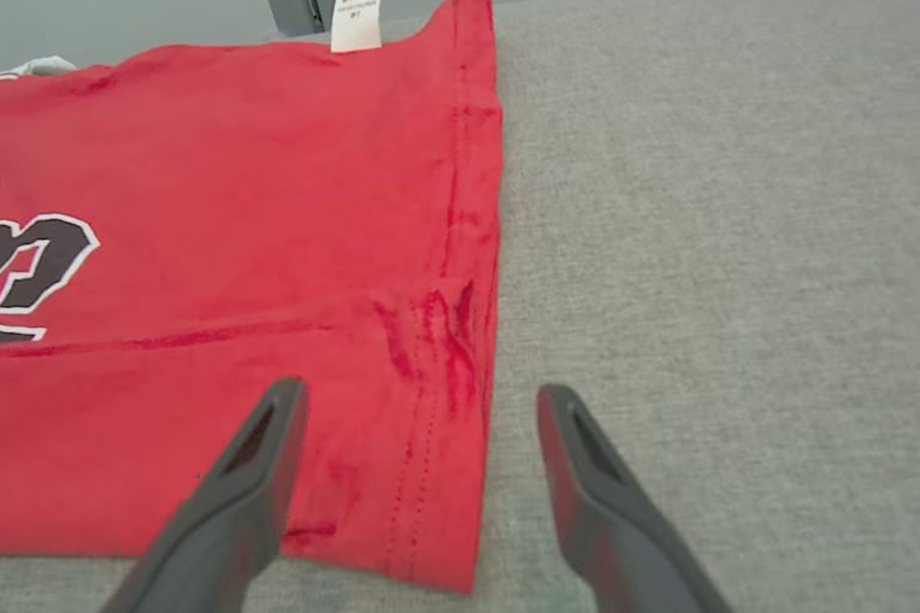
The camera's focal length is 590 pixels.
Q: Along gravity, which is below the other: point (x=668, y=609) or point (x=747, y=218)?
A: point (x=747, y=218)
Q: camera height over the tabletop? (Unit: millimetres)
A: 130 millimeters
